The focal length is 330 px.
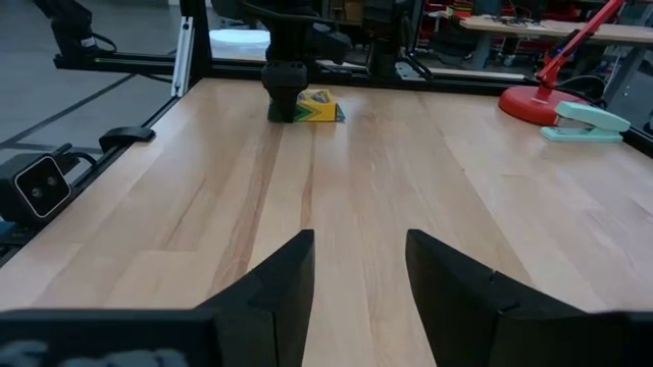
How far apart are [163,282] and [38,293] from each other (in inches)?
3.32

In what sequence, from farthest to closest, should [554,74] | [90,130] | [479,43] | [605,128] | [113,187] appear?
[479,43] → [90,130] → [554,74] → [605,128] → [113,187]

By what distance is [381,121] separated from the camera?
20.68 inches

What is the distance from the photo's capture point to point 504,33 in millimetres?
2148

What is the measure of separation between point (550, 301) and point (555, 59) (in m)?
0.664

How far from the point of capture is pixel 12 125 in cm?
216.7

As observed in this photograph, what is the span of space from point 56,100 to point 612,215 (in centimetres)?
334.3

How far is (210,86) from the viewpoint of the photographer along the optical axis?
607 mm

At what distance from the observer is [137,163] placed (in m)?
0.379

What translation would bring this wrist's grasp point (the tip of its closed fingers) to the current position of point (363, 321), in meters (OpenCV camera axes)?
(0.014, 0.078, 0.124)

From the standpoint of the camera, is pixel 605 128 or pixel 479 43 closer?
pixel 605 128

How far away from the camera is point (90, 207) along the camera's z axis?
0.312 m

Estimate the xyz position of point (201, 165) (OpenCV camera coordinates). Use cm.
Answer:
(-14.9, -2.3, 38.4)

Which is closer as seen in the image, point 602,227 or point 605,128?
point 602,227

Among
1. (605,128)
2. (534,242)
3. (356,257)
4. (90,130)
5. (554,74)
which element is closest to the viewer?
(356,257)

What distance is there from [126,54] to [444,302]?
0.784 meters

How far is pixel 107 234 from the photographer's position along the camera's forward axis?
11.21 inches

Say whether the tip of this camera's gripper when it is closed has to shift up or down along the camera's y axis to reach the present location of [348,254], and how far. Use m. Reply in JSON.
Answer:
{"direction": "down", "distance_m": 0.041}

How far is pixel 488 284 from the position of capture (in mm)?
67

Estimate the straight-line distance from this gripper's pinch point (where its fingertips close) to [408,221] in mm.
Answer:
228

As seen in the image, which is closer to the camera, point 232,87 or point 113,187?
point 113,187

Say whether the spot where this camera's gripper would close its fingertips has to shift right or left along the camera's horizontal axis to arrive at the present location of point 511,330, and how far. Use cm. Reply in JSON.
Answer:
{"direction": "right", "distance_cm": 2.0}

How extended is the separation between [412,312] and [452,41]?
346.5 cm

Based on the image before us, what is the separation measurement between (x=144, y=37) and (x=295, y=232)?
4134 millimetres

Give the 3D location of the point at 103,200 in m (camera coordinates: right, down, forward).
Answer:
(-0.222, 0.015, 0.323)

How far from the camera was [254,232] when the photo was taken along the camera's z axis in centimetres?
29.9

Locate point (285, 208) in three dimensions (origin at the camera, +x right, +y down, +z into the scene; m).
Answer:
(-0.044, 0.023, 0.331)
